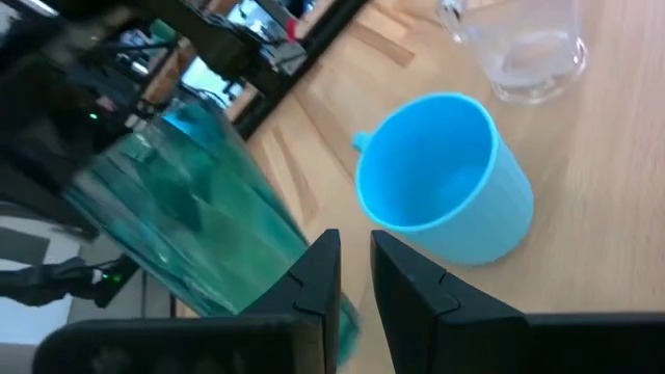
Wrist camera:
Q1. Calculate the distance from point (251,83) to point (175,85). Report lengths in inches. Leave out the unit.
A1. 44.9

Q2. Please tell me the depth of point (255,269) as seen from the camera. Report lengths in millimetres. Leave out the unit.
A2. 175

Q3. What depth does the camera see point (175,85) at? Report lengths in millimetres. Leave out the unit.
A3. 1550

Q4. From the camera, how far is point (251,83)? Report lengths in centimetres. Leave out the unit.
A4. 60.6

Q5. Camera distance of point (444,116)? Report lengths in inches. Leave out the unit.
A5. 8.3

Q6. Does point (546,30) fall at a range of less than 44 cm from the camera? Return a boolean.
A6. true

